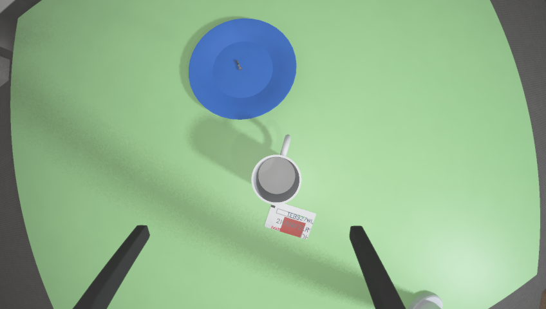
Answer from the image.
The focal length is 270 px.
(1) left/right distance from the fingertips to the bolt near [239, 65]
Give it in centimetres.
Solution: left: 6 centimetres
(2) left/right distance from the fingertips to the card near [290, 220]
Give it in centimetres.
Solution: right: 4 centimetres
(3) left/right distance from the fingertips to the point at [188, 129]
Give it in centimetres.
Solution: left: 15 centimetres
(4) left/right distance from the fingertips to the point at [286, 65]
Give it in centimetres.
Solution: right: 3 centimetres
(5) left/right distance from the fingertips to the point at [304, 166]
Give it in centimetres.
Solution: right: 7 centimetres
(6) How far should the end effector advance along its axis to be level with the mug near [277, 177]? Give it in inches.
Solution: 14 inches
